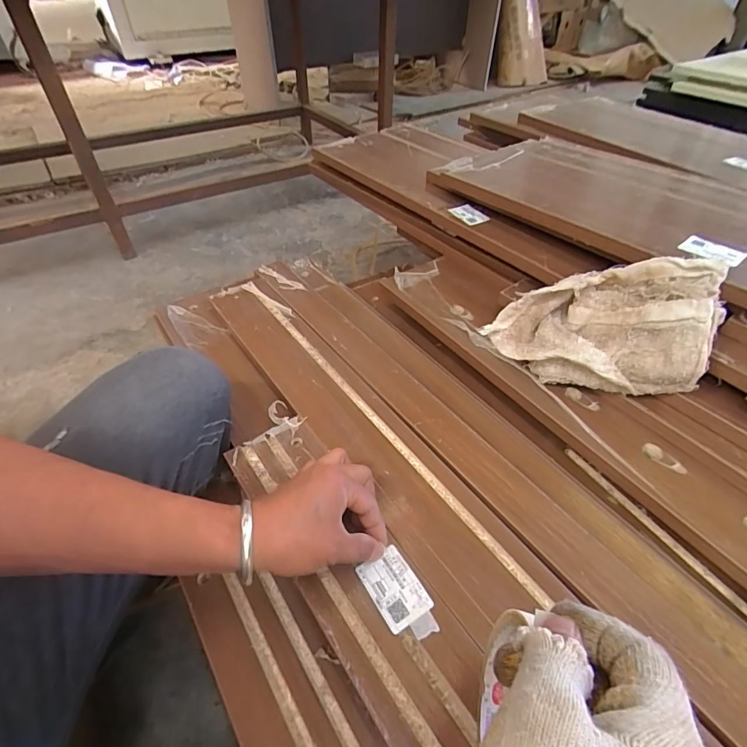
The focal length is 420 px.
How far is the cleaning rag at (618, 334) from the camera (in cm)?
48.0
